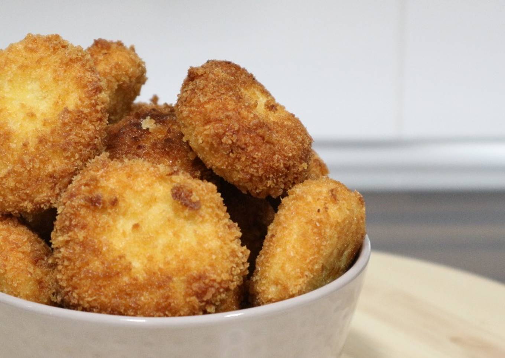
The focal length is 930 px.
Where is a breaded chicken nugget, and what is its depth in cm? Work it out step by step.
Pixel: (144, 243)
Opposite edges: (56, 221), (246, 267)
Size in pixels = √((246 - 56)² + (267 - 221)²) = 195 px
True size ≈ 4.8 cm
Distance = focal length · true size / size in pixels = 930 · 4.8 / 195 = 22.9 cm
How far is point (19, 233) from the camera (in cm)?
24.7
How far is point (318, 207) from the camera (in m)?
0.249
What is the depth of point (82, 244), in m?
0.228
